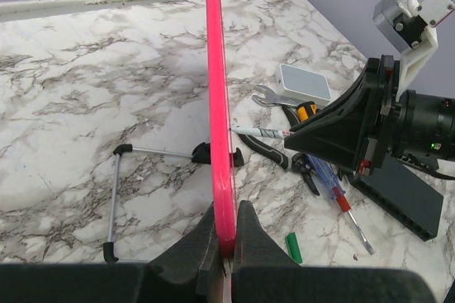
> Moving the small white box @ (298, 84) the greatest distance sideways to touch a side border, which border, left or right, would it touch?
left
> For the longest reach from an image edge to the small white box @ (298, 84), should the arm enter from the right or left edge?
left
